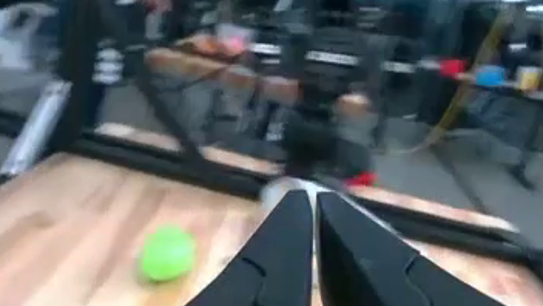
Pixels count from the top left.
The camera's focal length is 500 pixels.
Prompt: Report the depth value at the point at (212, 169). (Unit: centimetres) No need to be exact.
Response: Approximately 77 centimetres.

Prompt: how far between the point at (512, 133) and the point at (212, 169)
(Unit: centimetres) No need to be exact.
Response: Approximately 418 centimetres.

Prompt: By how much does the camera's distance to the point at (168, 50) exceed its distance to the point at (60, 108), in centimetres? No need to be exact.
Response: Approximately 111 centimetres.

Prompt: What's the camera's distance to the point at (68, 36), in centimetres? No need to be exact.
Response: Approximately 72 centimetres.

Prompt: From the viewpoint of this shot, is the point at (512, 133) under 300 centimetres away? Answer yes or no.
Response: No.

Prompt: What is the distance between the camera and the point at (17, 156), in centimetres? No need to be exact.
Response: Approximately 68 centimetres.

